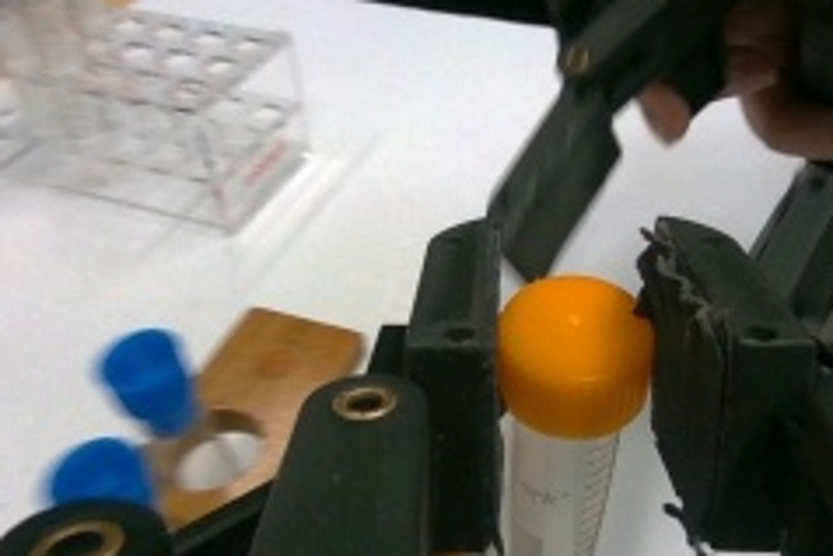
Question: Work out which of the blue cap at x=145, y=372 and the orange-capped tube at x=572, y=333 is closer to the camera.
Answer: That would be the orange-capped tube.

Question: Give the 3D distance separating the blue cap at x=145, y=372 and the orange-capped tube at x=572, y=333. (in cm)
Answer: 10 centimetres or so.

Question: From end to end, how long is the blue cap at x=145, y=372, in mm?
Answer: 22 millimetres.

